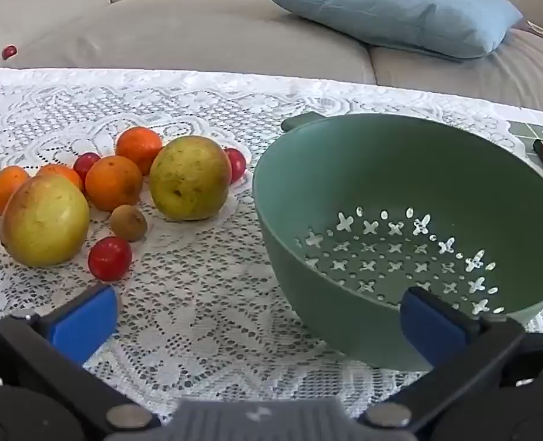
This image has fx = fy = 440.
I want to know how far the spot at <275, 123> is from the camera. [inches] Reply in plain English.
Measured from the camera, the spot at <275, 123> is 19.2 in away.
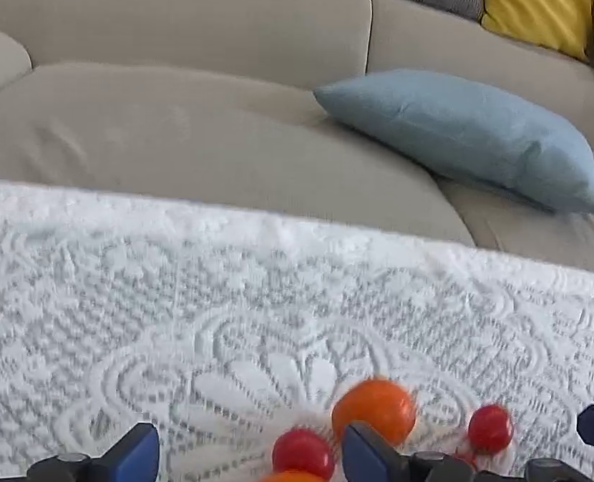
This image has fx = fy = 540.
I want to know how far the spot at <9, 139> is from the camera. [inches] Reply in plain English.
Measured from the camera, the spot at <9, 139> is 22.5 in away.
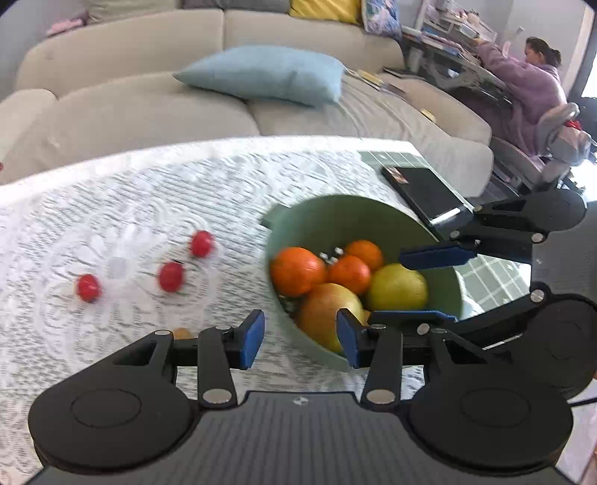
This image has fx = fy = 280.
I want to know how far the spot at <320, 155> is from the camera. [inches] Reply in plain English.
Measured from the camera, the spot at <320, 155> is 20.5 in away.
